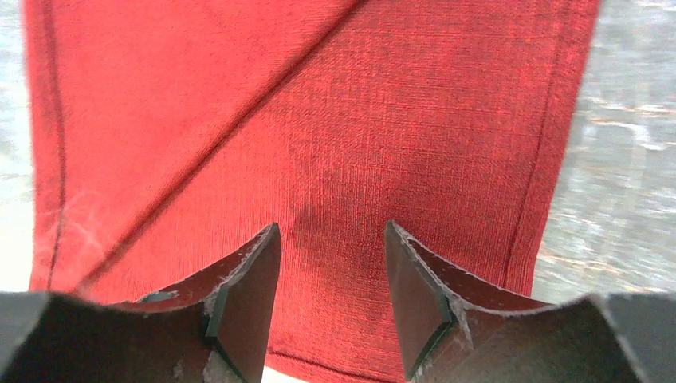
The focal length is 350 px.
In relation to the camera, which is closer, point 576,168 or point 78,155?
point 576,168

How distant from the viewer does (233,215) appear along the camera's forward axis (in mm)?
169

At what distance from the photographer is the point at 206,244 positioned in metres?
0.176

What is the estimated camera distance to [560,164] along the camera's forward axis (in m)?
0.133

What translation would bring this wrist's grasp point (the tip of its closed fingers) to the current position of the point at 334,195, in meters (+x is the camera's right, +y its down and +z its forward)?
(0.001, -0.016, 0.007)

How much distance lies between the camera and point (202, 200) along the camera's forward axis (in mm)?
172

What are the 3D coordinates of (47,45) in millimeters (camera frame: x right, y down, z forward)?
(-150, -77, 178)

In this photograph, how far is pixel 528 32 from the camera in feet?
0.424

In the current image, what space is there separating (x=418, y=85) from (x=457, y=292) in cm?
9.2

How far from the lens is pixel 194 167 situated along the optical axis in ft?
0.559

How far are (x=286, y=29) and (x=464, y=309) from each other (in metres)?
0.133

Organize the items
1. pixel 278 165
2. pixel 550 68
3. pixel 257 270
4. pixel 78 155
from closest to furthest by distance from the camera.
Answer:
pixel 257 270 → pixel 550 68 → pixel 278 165 → pixel 78 155

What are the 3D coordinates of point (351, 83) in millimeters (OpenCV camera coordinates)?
(6, -47, 148)

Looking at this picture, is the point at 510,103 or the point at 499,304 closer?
the point at 499,304

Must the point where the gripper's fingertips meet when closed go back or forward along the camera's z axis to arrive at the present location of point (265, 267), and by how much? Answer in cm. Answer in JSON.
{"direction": "back", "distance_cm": 3.5}

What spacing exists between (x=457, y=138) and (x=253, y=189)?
9.4 cm

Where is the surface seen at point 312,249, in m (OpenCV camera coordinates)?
(-0.011, 0.027, 0.163)

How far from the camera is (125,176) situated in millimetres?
180

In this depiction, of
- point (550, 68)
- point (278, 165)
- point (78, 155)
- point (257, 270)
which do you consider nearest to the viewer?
point (257, 270)

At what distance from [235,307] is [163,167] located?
118 millimetres

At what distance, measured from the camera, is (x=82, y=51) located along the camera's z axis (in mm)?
174

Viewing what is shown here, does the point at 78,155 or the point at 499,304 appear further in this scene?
the point at 78,155

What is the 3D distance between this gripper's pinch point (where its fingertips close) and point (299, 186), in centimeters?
2.7

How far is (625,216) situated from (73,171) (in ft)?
0.861

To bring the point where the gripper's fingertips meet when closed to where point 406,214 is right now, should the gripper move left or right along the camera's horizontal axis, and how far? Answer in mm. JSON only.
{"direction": "right", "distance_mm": 32}

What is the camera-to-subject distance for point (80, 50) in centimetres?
17.4

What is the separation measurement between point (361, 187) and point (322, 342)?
0.080 m
